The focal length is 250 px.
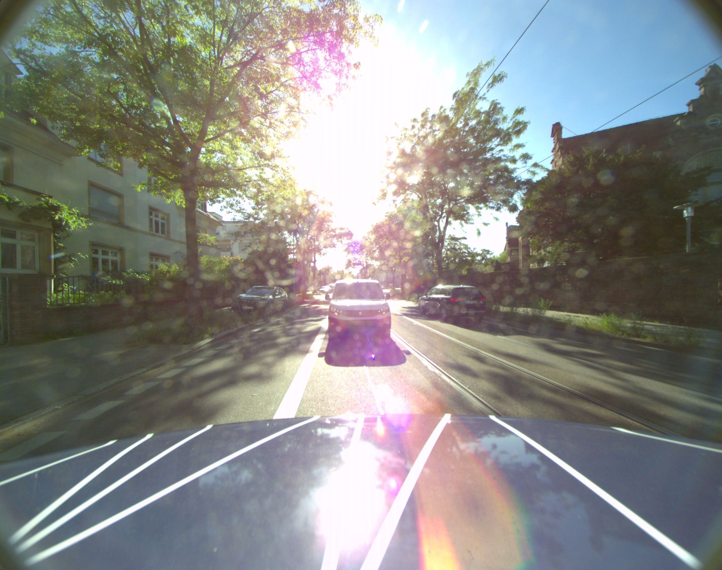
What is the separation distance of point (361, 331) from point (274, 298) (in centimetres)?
895

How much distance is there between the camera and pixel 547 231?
55.2 feet

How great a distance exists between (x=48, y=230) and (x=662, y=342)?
67.9ft

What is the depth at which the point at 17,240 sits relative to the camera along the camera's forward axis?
11.4 meters

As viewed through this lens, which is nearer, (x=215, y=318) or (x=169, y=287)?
(x=215, y=318)

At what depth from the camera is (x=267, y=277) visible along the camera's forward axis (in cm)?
2973

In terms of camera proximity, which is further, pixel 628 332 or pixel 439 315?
pixel 439 315

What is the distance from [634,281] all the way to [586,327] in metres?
3.51

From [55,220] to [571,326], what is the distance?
19529 millimetres

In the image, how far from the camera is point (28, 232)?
9659 millimetres

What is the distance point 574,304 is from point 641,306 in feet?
8.30

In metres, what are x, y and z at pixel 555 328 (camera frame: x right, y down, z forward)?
(6.72, 1.41, 8.83)

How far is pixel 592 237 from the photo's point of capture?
1644cm

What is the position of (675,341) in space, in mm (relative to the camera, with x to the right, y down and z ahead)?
(7188, 1234, 5814)

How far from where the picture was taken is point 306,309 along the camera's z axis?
1808 centimetres

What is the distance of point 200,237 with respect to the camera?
23556 mm

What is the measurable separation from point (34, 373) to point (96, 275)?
1518 centimetres

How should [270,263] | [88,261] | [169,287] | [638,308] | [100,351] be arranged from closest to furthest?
[100,351]
[638,308]
[169,287]
[88,261]
[270,263]

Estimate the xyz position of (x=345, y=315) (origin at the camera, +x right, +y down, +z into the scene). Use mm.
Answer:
(-437, 718, 6599)

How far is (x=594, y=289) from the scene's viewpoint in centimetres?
1066

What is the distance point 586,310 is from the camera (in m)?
11.1

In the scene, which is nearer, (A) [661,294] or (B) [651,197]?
(A) [661,294]

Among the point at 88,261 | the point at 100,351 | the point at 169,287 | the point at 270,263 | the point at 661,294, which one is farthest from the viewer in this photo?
the point at 270,263
